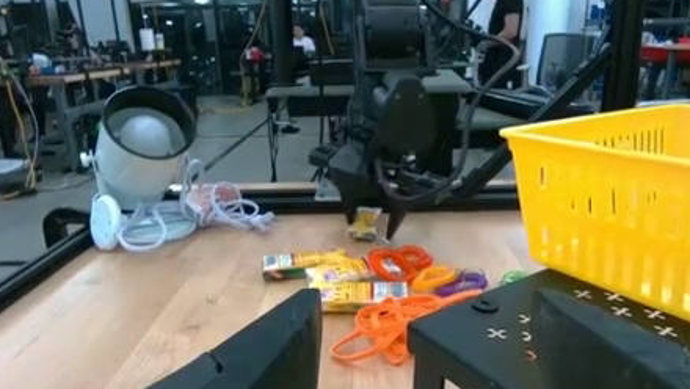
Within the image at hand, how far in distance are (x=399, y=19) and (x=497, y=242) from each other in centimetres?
30.0

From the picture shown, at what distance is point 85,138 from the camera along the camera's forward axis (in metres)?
5.027

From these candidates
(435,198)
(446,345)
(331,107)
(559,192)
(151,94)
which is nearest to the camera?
(446,345)

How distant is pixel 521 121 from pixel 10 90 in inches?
176.82

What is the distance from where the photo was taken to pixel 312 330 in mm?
95

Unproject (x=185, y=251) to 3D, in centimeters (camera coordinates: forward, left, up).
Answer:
(65.0, 19.8, -7.2)

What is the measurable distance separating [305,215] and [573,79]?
0.439 meters

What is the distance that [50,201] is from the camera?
12.942ft

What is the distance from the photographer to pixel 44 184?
441.6 cm

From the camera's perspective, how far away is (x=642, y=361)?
67 mm

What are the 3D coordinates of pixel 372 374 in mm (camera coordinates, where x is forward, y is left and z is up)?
(394, -22, -142)

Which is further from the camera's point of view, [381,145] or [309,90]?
[309,90]

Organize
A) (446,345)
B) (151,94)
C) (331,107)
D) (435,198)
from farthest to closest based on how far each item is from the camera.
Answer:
1. (331,107)
2. (151,94)
3. (435,198)
4. (446,345)

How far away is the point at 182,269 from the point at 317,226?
0.642ft

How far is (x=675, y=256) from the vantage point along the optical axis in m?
0.159

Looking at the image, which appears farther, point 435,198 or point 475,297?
point 435,198

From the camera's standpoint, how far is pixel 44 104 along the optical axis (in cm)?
477.2

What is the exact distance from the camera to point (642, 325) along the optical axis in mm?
165

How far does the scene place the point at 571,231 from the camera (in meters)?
0.190

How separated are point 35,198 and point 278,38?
3.613 meters

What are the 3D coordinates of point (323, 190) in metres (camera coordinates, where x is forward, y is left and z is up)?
(0.816, 0.032, 0.006)

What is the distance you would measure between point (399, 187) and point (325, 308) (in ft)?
0.624

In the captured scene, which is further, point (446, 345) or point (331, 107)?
point (331, 107)
